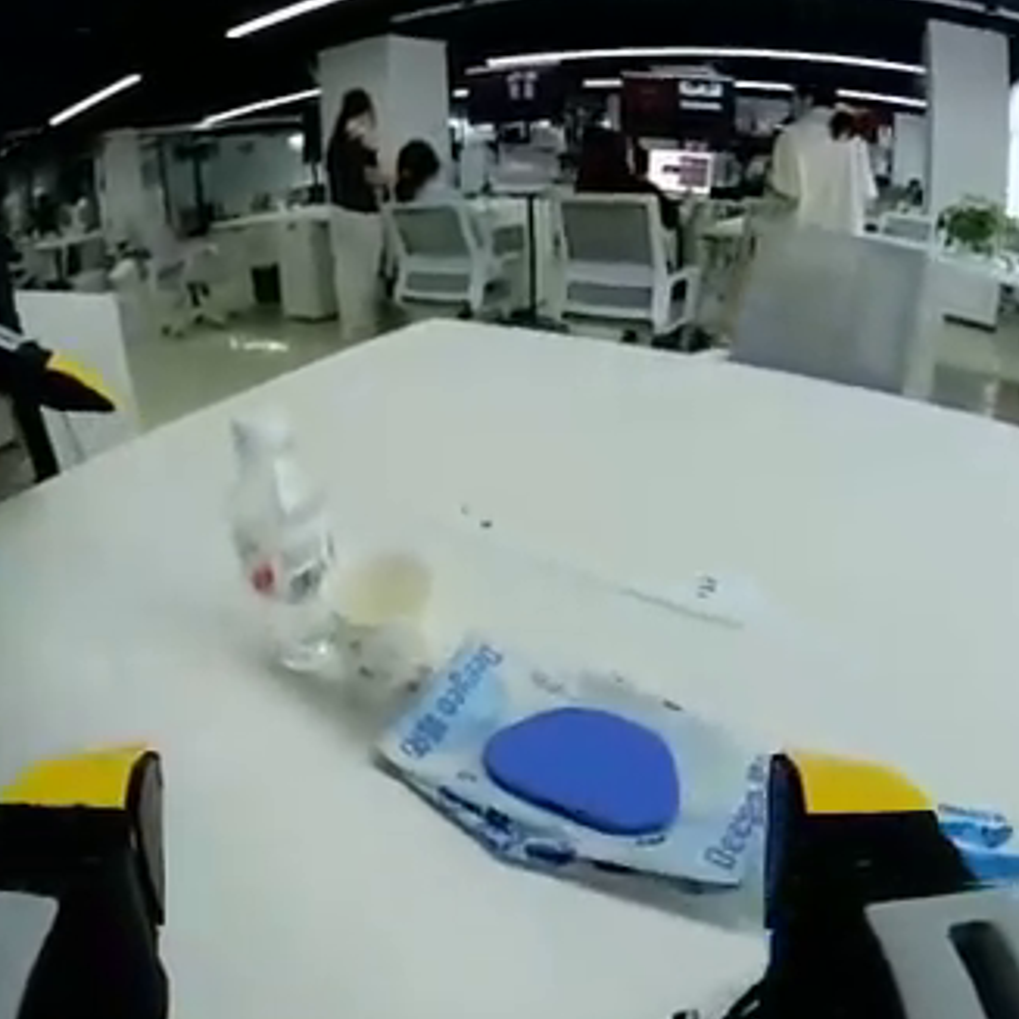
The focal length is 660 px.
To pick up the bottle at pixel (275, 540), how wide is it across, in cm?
The bottle at pixel (275, 540): about 6.0cm.
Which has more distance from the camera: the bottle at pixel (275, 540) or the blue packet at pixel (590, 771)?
I'd go with the bottle.
